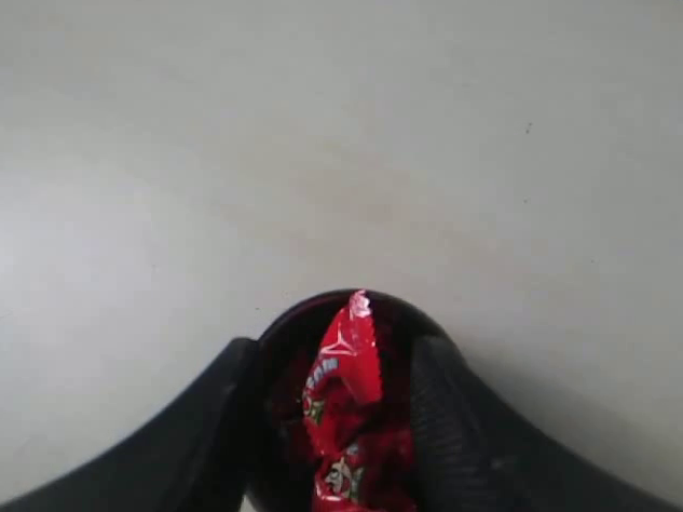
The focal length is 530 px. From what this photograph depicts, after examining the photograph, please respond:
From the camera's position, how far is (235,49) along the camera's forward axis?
0.892ft

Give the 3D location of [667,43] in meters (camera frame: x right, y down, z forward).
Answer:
(0.154, -0.100, 0.250)

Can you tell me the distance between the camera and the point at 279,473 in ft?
0.414

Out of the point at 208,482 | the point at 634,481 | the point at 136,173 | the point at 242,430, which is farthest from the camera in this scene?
the point at 136,173

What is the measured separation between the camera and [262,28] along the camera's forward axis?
10.80 inches

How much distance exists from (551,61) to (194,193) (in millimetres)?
181

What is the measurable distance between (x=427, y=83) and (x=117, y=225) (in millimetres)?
162

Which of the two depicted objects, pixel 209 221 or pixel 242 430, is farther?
pixel 209 221

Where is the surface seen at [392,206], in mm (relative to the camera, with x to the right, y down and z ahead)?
(23, -22, 238)

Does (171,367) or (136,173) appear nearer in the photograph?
(171,367)

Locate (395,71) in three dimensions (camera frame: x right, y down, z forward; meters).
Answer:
(0.027, -0.091, 0.259)

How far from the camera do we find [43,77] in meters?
0.277

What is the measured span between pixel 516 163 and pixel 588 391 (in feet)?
0.326

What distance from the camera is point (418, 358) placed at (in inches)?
4.31

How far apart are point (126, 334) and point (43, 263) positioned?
0.180 feet

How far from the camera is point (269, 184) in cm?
24.6

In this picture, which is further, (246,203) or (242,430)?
(246,203)

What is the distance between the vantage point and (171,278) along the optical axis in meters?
0.237

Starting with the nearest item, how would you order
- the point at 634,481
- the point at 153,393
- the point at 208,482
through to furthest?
1. the point at 208,482
2. the point at 634,481
3. the point at 153,393

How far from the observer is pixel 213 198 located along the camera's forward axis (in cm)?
24.7

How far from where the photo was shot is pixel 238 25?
27.6cm

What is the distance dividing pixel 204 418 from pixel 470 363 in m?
0.152

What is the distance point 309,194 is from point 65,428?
14.0 cm
